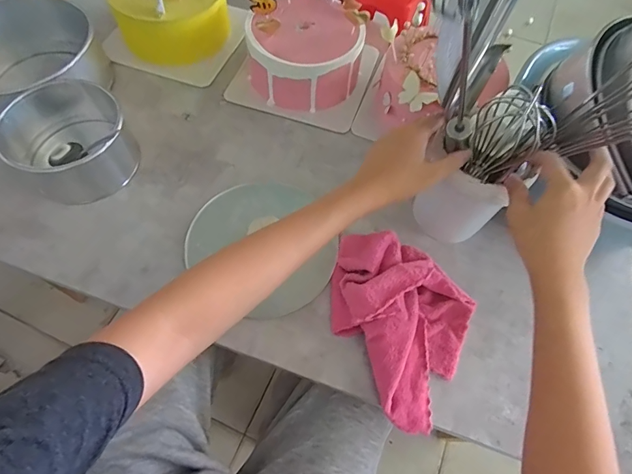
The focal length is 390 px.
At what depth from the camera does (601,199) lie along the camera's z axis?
1.116 feet

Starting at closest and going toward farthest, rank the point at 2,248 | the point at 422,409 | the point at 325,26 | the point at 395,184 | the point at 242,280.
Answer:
the point at 242,280 < the point at 395,184 < the point at 422,409 < the point at 2,248 < the point at 325,26

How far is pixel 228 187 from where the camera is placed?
542 millimetres

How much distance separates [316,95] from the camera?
585mm

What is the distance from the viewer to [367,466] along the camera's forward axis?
1.488ft

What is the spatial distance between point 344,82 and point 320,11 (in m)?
0.113

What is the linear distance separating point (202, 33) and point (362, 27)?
0.258 meters

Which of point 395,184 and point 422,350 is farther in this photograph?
point 422,350

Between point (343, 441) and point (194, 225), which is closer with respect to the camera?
point (343, 441)

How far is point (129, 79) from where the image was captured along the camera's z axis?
0.619 meters

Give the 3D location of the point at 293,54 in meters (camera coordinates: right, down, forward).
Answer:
(-0.033, -0.262, 0.556)

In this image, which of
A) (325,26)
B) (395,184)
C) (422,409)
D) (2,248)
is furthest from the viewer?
(325,26)

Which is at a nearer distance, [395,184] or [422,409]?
[395,184]

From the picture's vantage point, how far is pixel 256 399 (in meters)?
0.843

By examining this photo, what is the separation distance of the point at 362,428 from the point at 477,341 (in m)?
0.170

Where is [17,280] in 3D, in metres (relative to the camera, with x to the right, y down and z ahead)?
(-0.767, 0.110, 1.011)

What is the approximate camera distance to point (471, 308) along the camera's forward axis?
0.456 m

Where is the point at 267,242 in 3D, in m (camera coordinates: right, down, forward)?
(-0.040, 0.005, 0.322)

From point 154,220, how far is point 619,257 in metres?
0.617

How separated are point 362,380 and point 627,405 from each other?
11.72 inches

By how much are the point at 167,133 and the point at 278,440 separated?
0.453 m

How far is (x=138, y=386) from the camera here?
10.02 inches

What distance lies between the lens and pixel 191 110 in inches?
23.77
